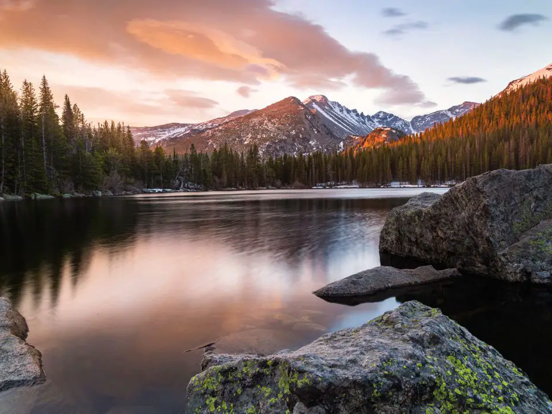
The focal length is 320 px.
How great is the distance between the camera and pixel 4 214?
1482 inches

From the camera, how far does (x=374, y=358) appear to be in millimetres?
3737

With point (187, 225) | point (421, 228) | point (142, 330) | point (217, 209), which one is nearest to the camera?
point (142, 330)

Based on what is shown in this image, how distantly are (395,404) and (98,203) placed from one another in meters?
70.9

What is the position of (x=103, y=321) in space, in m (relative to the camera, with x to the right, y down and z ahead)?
(-4.90, 3.26, 9.11)

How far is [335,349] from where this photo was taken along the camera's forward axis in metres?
4.37

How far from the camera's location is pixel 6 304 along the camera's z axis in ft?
28.8

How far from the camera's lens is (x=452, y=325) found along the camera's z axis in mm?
4607

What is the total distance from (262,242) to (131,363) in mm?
15400

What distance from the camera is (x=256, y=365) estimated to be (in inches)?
157

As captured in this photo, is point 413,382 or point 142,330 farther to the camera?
point 142,330

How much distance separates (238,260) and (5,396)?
39.5 ft

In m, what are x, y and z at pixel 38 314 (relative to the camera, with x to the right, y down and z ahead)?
(-7.02, 3.19, 9.42)

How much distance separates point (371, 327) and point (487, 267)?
31.5ft

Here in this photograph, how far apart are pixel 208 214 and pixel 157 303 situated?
3130 centimetres

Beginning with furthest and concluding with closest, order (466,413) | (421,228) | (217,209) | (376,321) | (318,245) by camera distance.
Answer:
(217,209) > (318,245) > (421,228) > (376,321) > (466,413)

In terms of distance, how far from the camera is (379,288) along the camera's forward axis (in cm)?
1114

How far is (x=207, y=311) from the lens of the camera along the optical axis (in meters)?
9.91

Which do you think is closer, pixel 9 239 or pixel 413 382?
pixel 413 382

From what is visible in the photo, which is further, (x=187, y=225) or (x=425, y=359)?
(x=187, y=225)

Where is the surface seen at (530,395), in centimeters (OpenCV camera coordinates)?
(302, 224, 385)

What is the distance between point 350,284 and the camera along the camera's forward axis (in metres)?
11.2

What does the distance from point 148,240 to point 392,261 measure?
55.5ft
